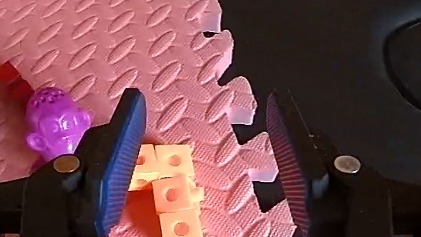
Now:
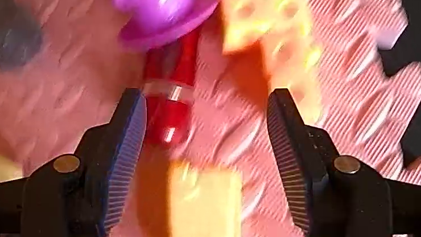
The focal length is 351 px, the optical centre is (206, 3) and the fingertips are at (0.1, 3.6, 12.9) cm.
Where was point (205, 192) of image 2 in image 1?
out of view
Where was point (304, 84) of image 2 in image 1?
[189, 220]
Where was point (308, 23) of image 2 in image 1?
[192, 169]
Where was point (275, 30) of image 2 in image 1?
[163, 177]
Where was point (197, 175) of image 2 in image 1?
out of view
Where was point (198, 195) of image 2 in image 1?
out of view
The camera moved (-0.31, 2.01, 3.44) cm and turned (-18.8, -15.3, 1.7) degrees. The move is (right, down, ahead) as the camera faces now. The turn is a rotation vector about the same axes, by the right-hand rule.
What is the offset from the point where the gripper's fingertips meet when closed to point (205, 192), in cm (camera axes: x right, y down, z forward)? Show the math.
Same point in image 1: out of view, so can't triangulate
Depth ≈ 12.4 cm
Right of the camera ≈ 0.0 cm
Down from the camera ≈ 7.4 cm
From the fingertips = (right, down, depth) - fingertips = (0.0, 7.4, 12.4) - (0.1, 3.6, 12.9) = (-0.1, 3.8, -0.5) cm
Between the fingers? no
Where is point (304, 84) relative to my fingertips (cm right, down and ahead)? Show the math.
Same point in image 1: (189, 220)
Lens distortion: too large to triangulate
Depth ≈ 14.1 cm
Right of the camera ≈ 4.1 cm
Down from the camera ≈ 3.4 cm
From the fingertips = (right, down, depth) - fingertips = (4.1, 3.4, 14.1) - (0.1, 3.6, 12.9) = (4.0, -0.2, 1.2) cm
Between the fingers? maybe
